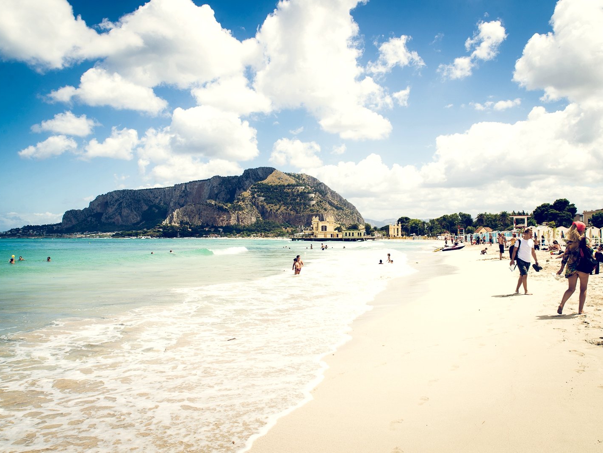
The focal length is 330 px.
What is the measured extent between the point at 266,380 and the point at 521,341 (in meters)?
4.30

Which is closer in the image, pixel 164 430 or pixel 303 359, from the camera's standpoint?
pixel 164 430

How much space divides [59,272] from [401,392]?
2872 cm

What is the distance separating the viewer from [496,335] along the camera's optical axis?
6.02 meters

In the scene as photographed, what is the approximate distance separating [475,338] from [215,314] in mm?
7008

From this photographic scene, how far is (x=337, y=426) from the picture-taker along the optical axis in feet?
11.6

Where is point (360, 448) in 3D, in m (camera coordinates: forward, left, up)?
(3.09, -0.55, -2.07)

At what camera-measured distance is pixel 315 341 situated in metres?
6.93

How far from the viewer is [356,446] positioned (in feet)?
10.3

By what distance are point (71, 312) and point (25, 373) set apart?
558 cm

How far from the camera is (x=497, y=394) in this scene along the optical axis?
12.6 feet

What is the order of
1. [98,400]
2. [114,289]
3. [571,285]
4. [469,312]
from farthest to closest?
[114,289] → [469,312] → [571,285] → [98,400]

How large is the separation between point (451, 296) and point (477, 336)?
5132mm

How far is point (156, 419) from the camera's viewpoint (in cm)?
404

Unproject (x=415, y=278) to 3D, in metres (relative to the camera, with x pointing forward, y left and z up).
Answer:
(18.19, -6.31, -2.90)

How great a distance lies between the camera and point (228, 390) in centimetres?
470

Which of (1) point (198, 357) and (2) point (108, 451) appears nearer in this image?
(2) point (108, 451)

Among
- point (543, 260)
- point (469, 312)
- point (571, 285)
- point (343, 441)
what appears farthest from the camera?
point (543, 260)

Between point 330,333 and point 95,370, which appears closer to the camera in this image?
point 95,370

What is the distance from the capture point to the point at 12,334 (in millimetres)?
8071

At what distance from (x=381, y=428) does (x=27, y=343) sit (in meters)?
7.81

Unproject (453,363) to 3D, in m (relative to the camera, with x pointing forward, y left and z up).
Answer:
(4.94, -2.29, -2.06)

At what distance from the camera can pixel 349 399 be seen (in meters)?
4.15
